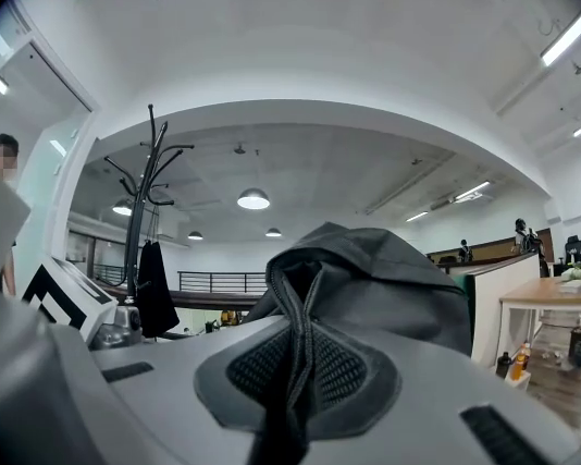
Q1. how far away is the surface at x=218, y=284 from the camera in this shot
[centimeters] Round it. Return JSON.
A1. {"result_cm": 569}

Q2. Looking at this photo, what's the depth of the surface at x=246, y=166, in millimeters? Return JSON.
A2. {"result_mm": 3281}

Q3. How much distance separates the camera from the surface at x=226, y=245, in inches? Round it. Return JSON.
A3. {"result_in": 231}

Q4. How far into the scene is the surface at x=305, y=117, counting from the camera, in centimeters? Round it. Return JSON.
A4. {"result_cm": 103}

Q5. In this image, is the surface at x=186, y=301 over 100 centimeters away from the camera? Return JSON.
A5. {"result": false}

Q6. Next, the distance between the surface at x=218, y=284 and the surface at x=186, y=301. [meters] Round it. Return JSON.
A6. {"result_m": 5.71}

